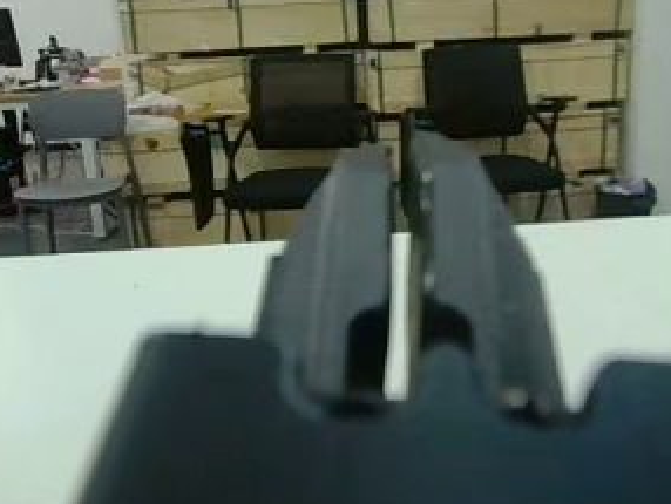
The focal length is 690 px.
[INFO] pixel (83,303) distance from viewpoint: 0.58 m
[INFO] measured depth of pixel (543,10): 2.58 m
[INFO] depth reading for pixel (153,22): 2.76 m
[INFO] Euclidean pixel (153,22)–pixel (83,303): 2.44 m
